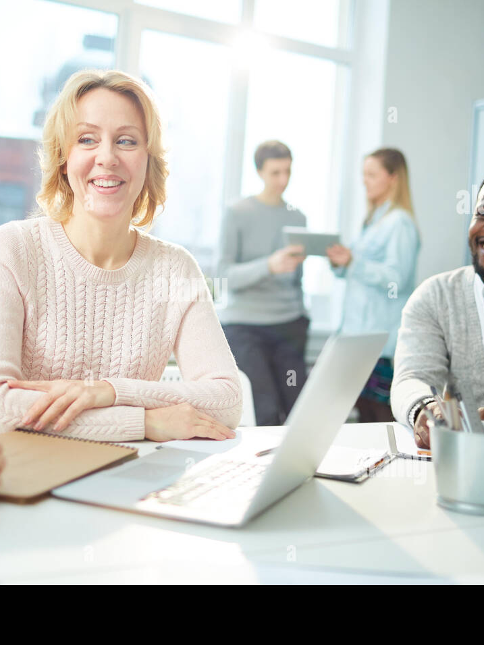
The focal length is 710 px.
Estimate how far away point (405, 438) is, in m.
1.304
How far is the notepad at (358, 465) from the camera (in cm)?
108.8
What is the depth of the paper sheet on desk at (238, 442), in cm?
118.6
